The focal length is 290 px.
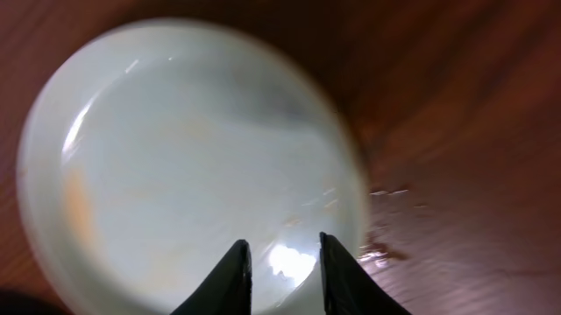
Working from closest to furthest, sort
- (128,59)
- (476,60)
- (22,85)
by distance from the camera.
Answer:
(476,60) < (128,59) < (22,85)

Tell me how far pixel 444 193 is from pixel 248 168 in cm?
10.0

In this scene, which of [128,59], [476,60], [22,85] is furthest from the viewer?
[22,85]

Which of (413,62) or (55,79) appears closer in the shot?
(413,62)

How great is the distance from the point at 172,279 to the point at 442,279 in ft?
0.527

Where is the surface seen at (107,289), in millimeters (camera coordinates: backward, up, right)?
(-195, -92, -118)

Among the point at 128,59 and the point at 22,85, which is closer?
the point at 128,59

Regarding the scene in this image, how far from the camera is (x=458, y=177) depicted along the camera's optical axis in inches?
5.29

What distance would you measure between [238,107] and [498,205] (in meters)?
0.135

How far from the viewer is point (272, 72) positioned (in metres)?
0.144

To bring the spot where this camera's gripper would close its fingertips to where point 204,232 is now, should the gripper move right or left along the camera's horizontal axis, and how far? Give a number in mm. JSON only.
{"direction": "left", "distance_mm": 44}

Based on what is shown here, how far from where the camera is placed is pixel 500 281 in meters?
0.140

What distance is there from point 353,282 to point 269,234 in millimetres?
101

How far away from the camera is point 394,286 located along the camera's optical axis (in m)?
0.155

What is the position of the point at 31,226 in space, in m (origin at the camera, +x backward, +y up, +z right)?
(-0.220, -0.055, -0.193)

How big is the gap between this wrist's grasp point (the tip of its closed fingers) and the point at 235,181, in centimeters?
7.1

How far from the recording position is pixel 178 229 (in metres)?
0.176

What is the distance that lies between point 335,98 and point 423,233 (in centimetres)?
8.3

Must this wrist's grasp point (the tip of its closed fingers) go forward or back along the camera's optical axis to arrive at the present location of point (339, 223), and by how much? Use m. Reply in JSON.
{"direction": "forward", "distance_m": 0.054}

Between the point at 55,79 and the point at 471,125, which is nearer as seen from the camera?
the point at 471,125

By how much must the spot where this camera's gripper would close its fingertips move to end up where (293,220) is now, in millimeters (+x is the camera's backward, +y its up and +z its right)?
(-62, 0, 9)

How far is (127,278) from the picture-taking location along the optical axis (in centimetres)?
18.9

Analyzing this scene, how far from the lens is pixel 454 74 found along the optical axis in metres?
0.125

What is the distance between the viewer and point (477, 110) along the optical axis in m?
0.126

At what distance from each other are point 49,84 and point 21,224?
13.2cm

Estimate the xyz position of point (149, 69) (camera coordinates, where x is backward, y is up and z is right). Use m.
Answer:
(-0.150, 0.046, -0.068)

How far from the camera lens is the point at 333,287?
66mm
